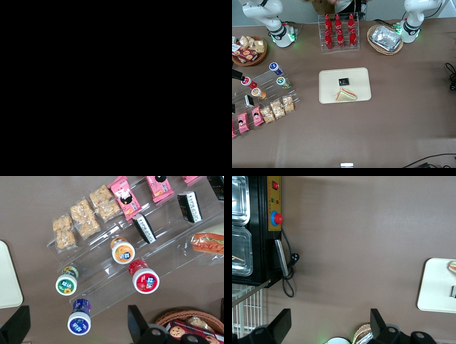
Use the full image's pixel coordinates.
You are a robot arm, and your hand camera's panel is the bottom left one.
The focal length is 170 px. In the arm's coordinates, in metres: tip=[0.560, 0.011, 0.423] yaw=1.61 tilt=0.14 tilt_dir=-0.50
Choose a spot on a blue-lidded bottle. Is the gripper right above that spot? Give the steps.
Blue-lidded bottle: at (79, 322)
Going straight down, the gripper lands at: (97, 234)
Gap right in the image ~ -0.035 m
Gap up in the image ~ -0.173 m
Image right, in the arm's axes = (cos(yaw), sin(yaw)) = (cos(1.61), sin(1.61)) = (-0.039, 0.999)
Image up, in the arm's axes = (-sin(yaw), cos(yaw)) = (-0.999, -0.039)
Move = gap right * image right + gap up * image up = -0.035 * (-0.039, 0.999) + (-0.173) * (-0.999, -0.039) = (0.174, -0.028) m
Goal = tip + move = (0.560, 0.011) + (0.174, -0.028) = (0.734, -0.017) m
Distance to move = sqrt(0.174**2 + (-0.028)**2) = 0.176 m
Lined up (within 0.02 m)? 0.176 >= 0.02, so no
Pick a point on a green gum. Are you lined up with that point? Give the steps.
Green gum: at (66, 284)
Going straight down, the gripper lands at: (97, 234)
Gap right in the image ~ -0.073 m
Gap up in the image ~ -0.105 m
Image right, in the arm's axes = (cos(yaw), sin(yaw)) = (cos(1.61), sin(1.61)) = (-0.039, 0.999)
Image up, in the arm's axes = (-sin(yaw), cos(yaw)) = (-0.999, -0.039)
Move = gap right * image right + gap up * image up = -0.073 * (-0.039, 0.999) + (-0.105) * (-0.999, -0.039) = (0.108, -0.069) m
Goal = tip + move = (0.560, 0.011) + (0.108, -0.069) = (0.668, -0.058) m
Distance to move = sqrt(0.108**2 + (-0.069)**2) = 0.128 m
Lined up (within 0.02 m)? 0.128 >= 0.02, so no
